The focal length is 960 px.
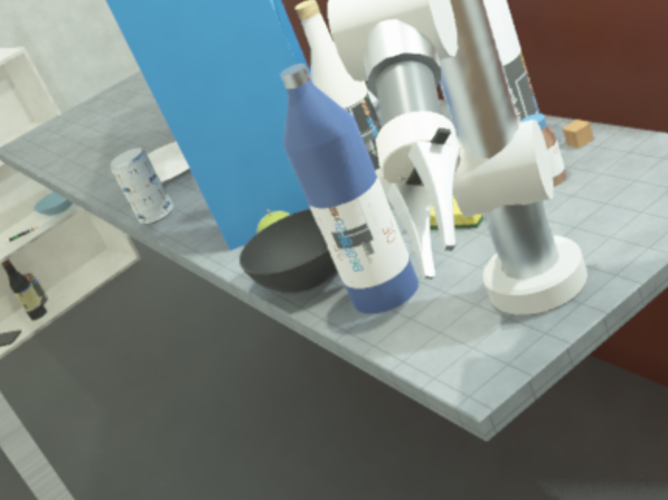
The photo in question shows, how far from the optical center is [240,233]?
1.46 m

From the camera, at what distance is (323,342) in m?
1.19

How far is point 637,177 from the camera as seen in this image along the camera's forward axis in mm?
1212

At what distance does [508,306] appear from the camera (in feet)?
3.46

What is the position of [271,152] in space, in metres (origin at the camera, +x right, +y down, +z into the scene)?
(-0.093, -0.143, 1.411)

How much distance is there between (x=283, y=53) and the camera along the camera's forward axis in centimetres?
134.6

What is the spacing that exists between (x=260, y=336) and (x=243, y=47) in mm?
1388

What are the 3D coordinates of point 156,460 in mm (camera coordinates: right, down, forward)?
(-428, 506, 2311)

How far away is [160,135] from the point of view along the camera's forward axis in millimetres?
2109

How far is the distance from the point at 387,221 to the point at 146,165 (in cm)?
65.8

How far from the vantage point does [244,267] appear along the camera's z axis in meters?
1.27

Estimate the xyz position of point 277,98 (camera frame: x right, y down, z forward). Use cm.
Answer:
(-8.2, -21.8, 137.4)

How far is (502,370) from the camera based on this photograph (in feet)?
3.24

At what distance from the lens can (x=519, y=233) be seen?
3.348ft
